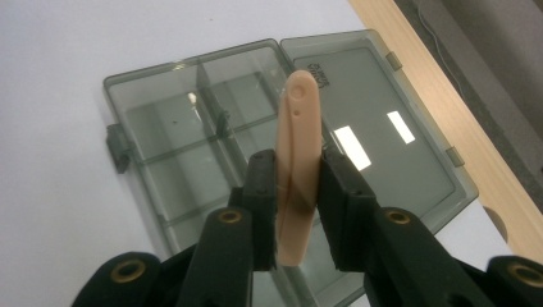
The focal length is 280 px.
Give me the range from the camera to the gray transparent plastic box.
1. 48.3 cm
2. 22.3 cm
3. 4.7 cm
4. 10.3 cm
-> 2
